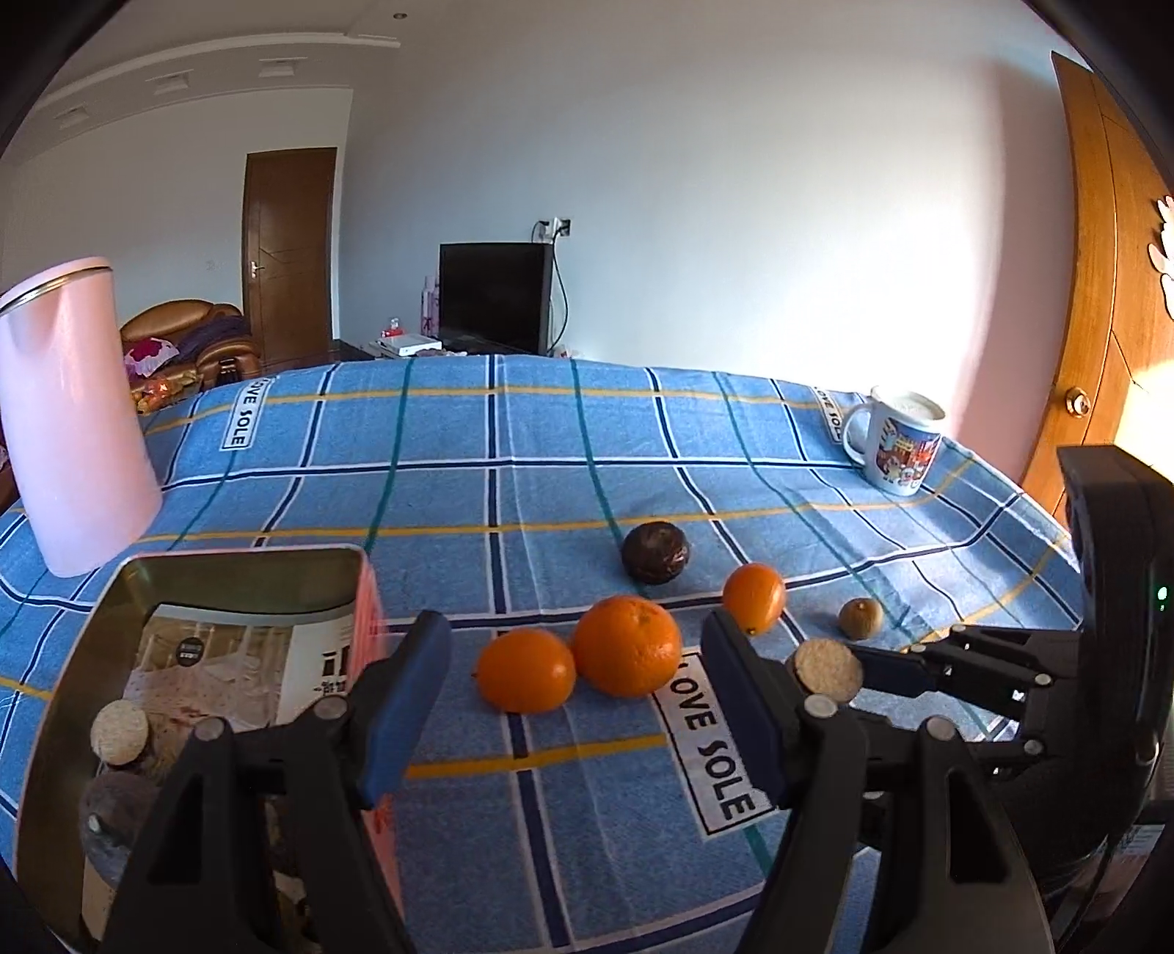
- If I put my fingers on the left side of the mug seen at (907, 422), from the camera's view, are they between the mug seen at (907, 422) and the large orange seen at (625, 643)?
= yes
- Trimming the picture from its right side, which would disappear sooner: the mug seen at (907, 422) or the large orange seen at (625, 643)?
= the mug
- Does the smaller orange seen at (527, 667) fail to be farther from the camera than the mug seen at (907, 422)?
= yes
- Compared with the mug seen at (907, 422), does the large orange seen at (625, 643) need the focus ring turned more toward minimum focus?
= yes
